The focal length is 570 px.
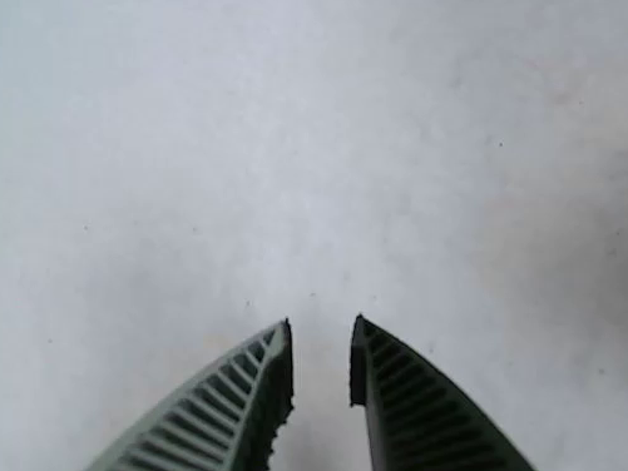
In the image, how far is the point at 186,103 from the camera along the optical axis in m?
0.23

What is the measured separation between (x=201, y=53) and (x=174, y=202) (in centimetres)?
6.5

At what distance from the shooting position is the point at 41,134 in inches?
9.75

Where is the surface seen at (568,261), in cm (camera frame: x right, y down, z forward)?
(7.5, 0.8, 17.0)

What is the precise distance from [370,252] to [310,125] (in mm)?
54

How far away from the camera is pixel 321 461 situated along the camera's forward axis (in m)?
0.18

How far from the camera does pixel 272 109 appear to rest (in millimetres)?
217

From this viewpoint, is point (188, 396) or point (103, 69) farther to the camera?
point (103, 69)

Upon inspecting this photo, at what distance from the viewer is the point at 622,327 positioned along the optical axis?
16.1cm

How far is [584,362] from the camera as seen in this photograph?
16.1cm

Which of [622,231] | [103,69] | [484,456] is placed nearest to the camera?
[484,456]

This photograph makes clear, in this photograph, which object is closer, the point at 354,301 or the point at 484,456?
the point at 484,456

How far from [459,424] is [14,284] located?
197mm

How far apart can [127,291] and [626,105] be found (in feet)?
0.60

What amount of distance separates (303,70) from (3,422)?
175mm

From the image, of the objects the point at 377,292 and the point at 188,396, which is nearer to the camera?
the point at 188,396

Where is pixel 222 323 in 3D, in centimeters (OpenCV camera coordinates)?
(-3.3, 3.2, 20.4)

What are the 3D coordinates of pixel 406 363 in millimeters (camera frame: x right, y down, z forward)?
(19, 26, 118)

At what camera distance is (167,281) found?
215 millimetres

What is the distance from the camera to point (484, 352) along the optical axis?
16.9 centimetres

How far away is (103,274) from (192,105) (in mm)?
76

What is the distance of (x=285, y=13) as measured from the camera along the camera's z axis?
226mm

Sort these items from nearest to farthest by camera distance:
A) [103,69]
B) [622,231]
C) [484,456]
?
[484,456]
[622,231]
[103,69]
